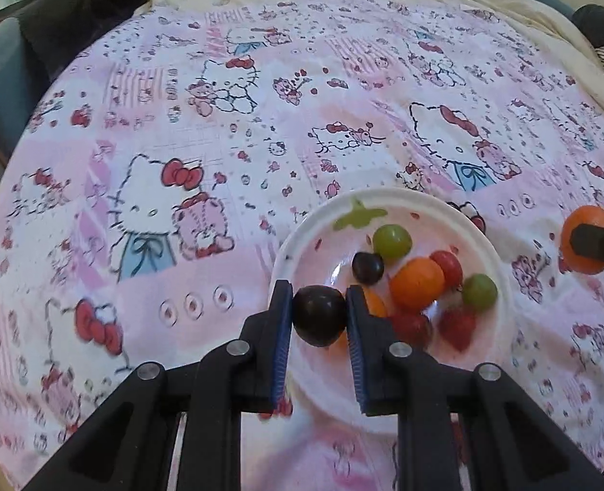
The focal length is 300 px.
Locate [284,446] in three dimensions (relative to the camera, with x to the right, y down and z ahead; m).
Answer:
(-0.013, 0.131, 0.161)

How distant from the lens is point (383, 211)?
25.0 cm

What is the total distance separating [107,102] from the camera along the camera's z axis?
0.881 feet

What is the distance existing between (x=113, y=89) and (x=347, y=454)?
44.4cm

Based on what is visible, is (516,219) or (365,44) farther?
(365,44)

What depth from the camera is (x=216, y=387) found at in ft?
0.217

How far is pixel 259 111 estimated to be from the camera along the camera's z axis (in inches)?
12.15

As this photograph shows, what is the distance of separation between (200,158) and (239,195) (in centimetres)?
6.2

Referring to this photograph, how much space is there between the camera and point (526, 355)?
19.2 cm

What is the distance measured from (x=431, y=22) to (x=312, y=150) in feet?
1.762

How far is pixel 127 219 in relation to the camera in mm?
224

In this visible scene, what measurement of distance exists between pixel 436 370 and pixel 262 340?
0.168 ft

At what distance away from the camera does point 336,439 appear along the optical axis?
173 millimetres

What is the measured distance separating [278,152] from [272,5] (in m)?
0.525

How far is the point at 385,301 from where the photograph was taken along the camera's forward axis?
22.1 centimetres

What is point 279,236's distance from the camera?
22.8 centimetres

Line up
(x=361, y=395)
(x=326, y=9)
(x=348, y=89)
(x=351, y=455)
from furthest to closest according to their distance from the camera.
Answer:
(x=326, y=9), (x=348, y=89), (x=351, y=455), (x=361, y=395)

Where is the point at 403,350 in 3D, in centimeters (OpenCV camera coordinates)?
(2.9, 3.1, 7.8)

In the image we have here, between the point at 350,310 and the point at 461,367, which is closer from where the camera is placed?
the point at 350,310

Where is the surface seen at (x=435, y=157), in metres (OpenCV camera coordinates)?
(0.142, -0.091, 0.281)

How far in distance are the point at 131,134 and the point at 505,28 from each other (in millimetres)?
924

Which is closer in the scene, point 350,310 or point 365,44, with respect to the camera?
point 350,310

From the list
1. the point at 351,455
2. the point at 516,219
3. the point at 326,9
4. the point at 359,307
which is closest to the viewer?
the point at 359,307
